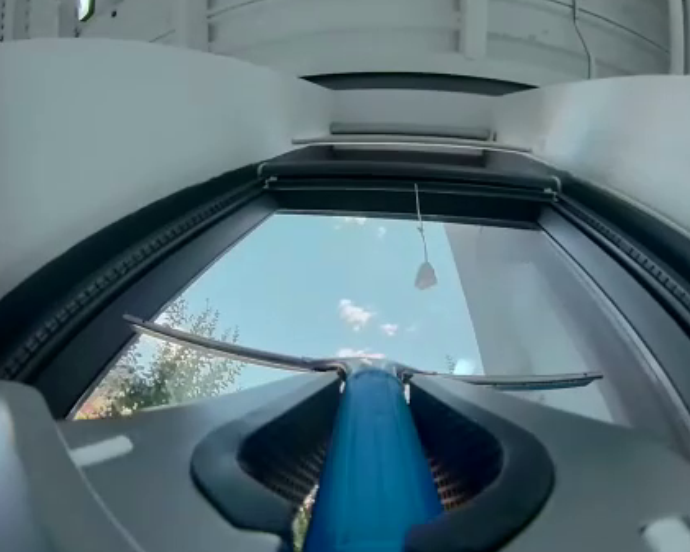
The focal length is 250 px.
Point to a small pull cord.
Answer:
(425, 272)

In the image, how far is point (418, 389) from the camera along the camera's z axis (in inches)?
3.37

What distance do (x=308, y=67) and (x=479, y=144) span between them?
3.289 ft

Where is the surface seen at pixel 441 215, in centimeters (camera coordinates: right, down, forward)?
(21.4, -13.5, 51.2)

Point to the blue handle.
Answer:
(369,474)

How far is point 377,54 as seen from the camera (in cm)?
92.5

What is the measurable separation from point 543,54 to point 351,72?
1.098 metres

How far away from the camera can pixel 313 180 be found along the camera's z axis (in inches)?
20.16

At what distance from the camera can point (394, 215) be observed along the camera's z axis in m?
0.541

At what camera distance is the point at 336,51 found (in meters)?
1.090

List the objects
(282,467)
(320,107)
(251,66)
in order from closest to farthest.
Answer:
(282,467)
(251,66)
(320,107)

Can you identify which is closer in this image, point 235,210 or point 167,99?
point 167,99

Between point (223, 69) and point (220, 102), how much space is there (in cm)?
7.0

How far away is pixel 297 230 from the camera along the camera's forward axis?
0.527 metres

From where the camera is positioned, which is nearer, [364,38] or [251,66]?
[251,66]

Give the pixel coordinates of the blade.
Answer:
(258, 354)

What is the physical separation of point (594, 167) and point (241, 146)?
2.527ft

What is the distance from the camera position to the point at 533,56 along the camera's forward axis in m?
0.817

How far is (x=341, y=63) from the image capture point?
3.227ft

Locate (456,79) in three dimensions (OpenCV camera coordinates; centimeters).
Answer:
(52.5, -96.5, 92.0)
